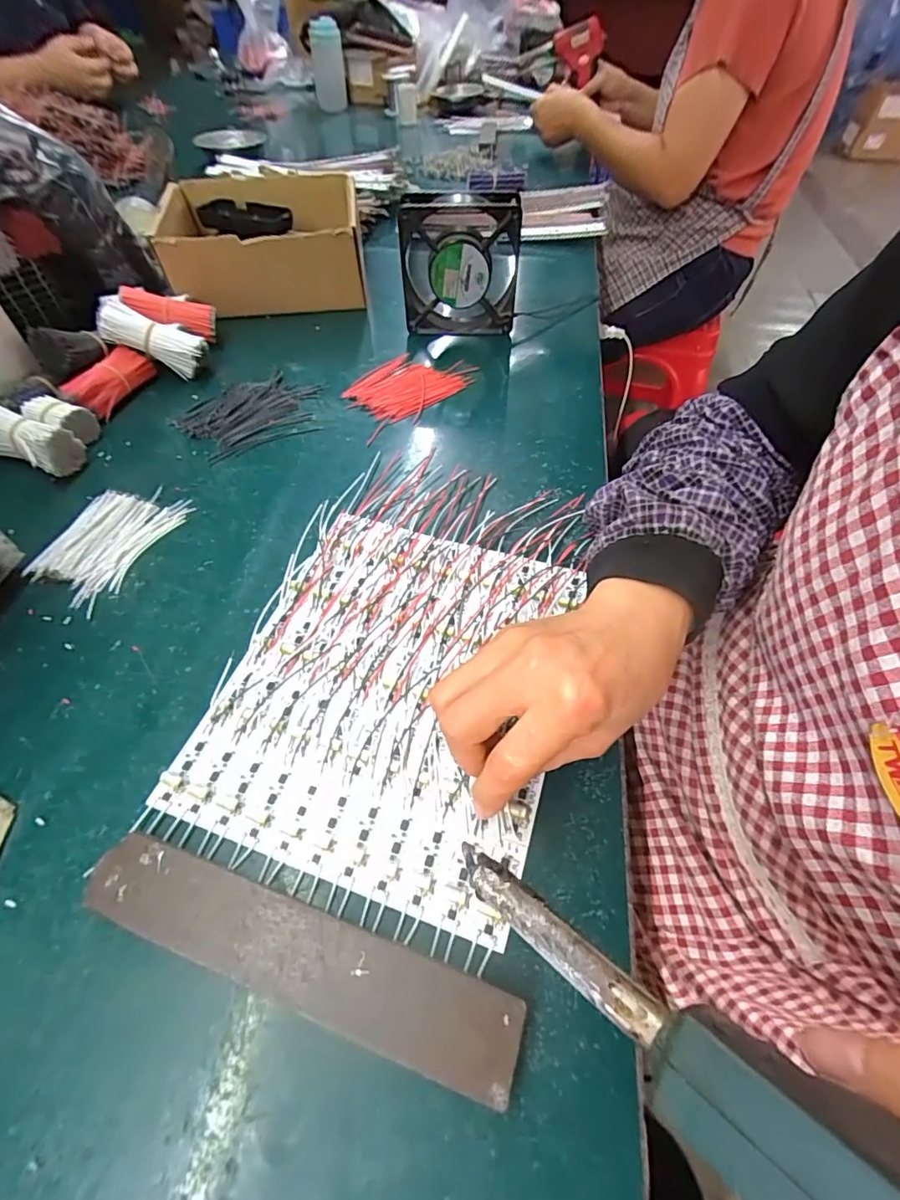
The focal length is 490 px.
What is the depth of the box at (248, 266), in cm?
61.1
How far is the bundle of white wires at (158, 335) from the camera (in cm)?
49.2
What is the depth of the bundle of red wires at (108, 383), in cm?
47.7
